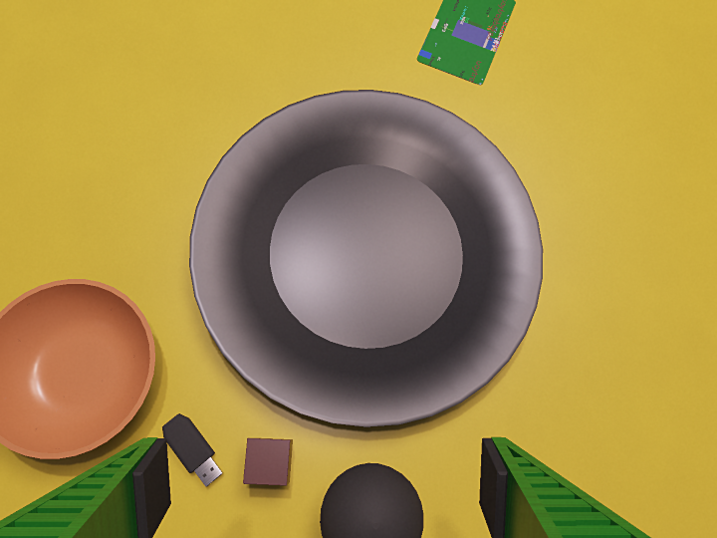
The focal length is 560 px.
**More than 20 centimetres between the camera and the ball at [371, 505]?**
Yes.

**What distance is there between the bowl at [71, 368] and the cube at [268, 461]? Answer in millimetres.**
About 138 millimetres apart.

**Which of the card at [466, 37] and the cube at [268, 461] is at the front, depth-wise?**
The cube is the nearer one.

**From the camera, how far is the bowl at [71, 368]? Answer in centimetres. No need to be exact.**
It's roughly 34 centimetres from the lens.

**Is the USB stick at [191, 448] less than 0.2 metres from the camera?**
No.

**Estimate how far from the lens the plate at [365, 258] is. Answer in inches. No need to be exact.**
Approximately 15 inches.

